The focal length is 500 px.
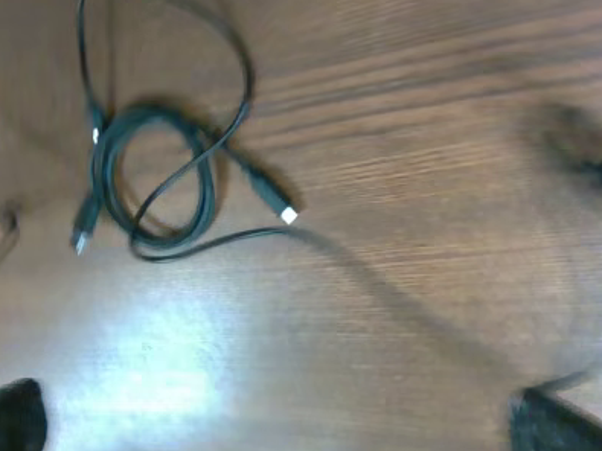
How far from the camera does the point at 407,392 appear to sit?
284mm

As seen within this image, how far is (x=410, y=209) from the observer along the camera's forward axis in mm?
254

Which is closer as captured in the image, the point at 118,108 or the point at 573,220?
the point at 573,220

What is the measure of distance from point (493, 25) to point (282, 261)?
161 mm

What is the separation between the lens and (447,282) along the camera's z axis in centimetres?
25.7

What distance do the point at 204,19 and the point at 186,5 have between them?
1.4cm

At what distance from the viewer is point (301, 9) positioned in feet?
0.808

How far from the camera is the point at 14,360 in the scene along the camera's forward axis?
42.4 cm

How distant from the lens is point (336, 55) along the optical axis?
24.6 centimetres

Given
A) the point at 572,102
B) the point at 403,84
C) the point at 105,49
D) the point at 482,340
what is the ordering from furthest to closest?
the point at 105,49
the point at 482,340
the point at 403,84
the point at 572,102

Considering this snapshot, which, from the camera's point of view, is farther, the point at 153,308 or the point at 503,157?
the point at 153,308

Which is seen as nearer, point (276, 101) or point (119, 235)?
point (276, 101)

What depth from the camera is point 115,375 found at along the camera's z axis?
14.86 inches

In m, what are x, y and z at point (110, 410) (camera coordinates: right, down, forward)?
(-0.154, 0.150, 0.392)

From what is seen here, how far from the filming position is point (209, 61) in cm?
27.3

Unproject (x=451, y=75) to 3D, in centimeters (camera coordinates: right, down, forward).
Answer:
(6.9, -6.9, 22.9)

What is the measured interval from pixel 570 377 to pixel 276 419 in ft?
0.586

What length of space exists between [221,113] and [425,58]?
114 millimetres

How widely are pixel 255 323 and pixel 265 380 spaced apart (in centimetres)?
4.1

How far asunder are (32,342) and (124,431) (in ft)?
0.355

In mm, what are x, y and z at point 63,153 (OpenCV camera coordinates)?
(-163, -50, 333)

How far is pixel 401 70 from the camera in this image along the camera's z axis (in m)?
0.237

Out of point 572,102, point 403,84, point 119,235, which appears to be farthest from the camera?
point 119,235
